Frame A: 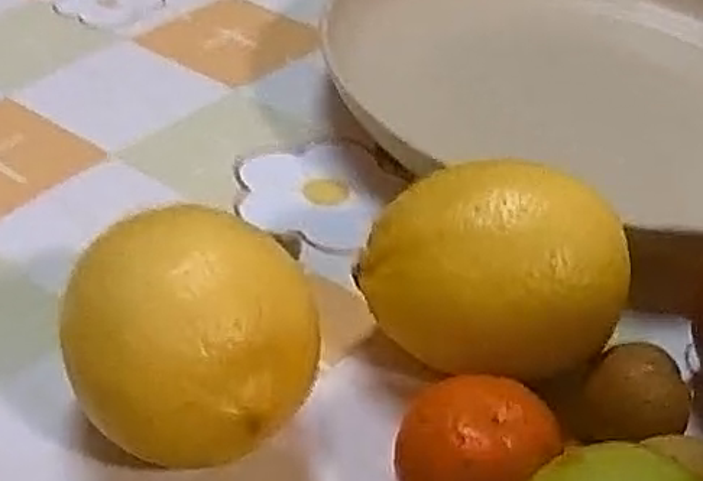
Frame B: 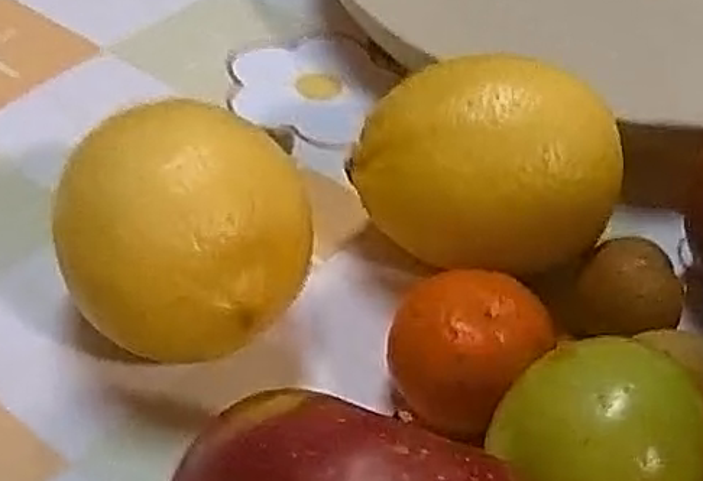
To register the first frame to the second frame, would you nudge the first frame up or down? Up.
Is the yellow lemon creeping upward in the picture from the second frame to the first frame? No.
